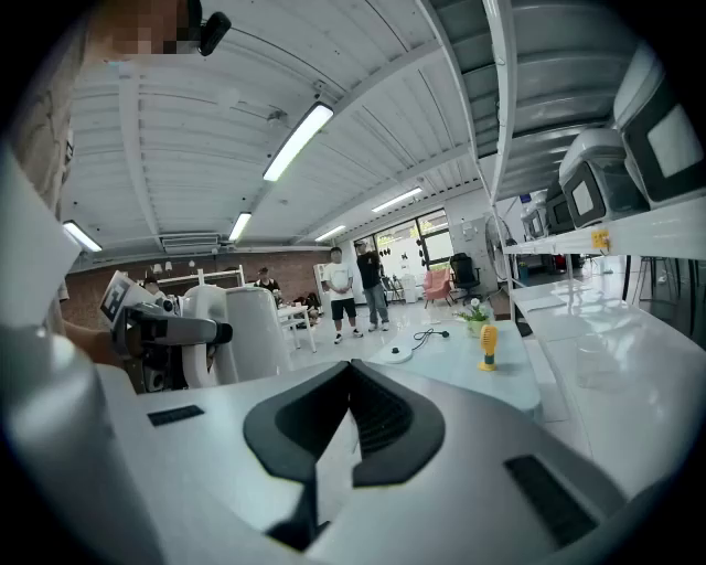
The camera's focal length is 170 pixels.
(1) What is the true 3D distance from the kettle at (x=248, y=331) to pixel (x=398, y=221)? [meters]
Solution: 5.289 m.
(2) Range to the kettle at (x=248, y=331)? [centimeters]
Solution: 23.0 cm.
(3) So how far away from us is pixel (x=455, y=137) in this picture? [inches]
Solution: 75.8 in.
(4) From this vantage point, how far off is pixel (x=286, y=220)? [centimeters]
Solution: 395.9 cm.
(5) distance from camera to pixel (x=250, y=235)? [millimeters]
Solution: 4226 mm.
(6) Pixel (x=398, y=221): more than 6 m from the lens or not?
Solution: No.
